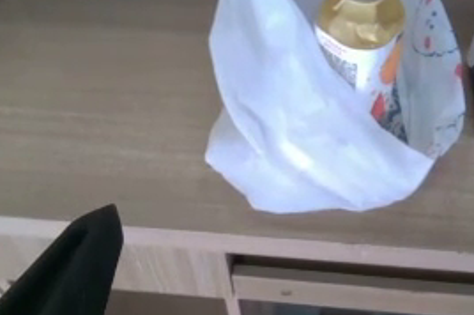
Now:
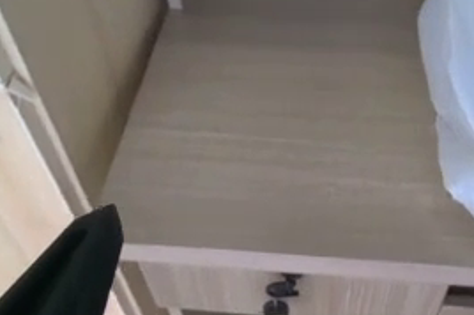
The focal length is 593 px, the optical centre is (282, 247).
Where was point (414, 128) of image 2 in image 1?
[205, 103]
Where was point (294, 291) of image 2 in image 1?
hidden
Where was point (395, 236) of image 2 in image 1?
[157, 203]
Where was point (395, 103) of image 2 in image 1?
[193, 79]
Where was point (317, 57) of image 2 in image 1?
[130, 36]
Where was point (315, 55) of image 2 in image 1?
[129, 34]
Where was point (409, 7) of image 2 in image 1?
out of view
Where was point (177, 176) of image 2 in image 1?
out of view
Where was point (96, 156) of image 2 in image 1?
out of view
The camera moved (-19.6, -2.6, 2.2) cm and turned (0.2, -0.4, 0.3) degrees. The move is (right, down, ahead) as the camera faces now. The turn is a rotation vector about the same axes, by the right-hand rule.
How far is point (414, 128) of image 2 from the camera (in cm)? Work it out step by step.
In image 1: (205, 103)
Lens distortion: small
With the camera's turn undone = (205, 103) rotated by (-0.2, 0.4, -0.3) degrees = (209, 106)
Parallax in x = 209 - 414 = -205 px
Pixels from centre = 209 - 282 = -73 px
Depth = (focal length * move right - pixels from centre * move ahead) / parallax = (593 * (-19.6) - (-73) * 2.2) / (-205) = (-11622.8 - (-160.6)) / (-205) = -11462.2 / (-205) = 55.9 cm
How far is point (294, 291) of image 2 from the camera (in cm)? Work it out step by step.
In image 1: hidden, so can't triangulate
Depth ~ 52.3 cm
